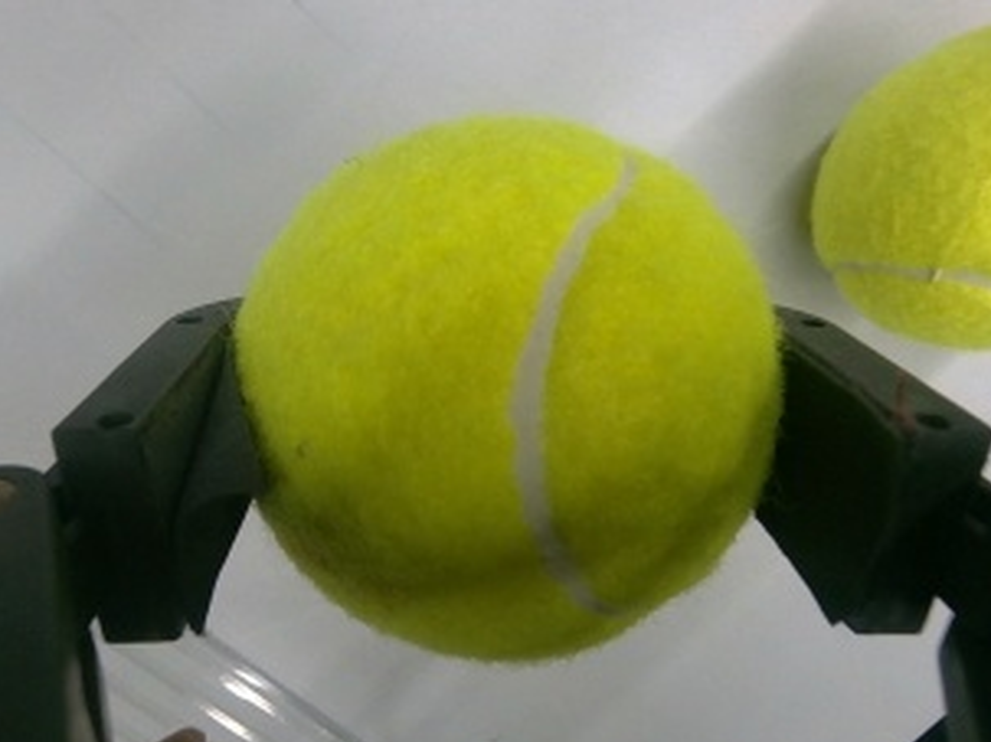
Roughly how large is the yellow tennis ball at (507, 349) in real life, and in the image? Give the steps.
Actual size ~ 6.6 cm
Opposite edges: (469, 119), (557, 651)
Size in the image = sqrt((557 - 469)**2 + (651 - 119)**2) = 539 px
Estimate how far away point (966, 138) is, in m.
0.127
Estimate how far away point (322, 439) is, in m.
0.081
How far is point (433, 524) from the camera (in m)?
0.080
